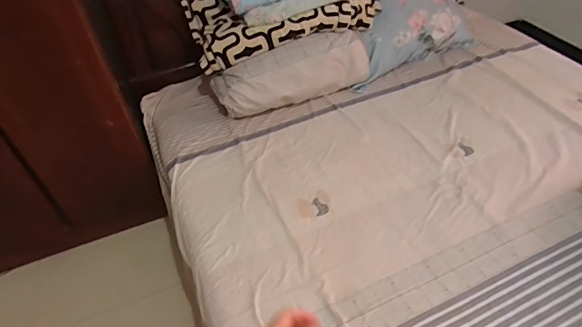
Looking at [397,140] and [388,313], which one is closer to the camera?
[388,313]

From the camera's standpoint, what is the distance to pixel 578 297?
3.368 feet

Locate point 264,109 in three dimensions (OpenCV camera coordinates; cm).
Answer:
(-10.6, -21.6, 159.2)

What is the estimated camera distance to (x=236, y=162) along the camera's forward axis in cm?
143.9

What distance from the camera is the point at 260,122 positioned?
158.3cm

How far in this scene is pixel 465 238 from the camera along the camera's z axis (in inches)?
45.66

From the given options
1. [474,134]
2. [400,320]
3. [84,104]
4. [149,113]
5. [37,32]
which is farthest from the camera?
[149,113]

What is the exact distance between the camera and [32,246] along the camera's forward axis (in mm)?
1634

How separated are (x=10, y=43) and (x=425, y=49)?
1509 millimetres

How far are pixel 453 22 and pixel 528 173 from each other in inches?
30.71

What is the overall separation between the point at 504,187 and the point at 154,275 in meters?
1.396

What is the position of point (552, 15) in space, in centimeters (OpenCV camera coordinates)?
(140.5, -79.2, 213.6)

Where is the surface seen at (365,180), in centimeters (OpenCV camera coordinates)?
(25.0, 5.6, 134.0)

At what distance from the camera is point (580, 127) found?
1.445 metres

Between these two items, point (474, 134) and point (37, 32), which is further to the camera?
point (474, 134)

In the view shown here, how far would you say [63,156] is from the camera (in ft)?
4.640

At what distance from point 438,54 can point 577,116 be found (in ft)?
1.942

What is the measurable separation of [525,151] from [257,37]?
41.04 inches

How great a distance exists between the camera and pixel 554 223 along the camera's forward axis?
116.9cm

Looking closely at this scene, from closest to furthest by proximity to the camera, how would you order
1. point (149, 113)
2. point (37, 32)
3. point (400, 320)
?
point (400, 320) → point (37, 32) → point (149, 113)

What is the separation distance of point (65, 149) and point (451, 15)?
5.402 ft

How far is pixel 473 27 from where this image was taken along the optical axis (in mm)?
1917

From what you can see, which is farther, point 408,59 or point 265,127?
point 408,59
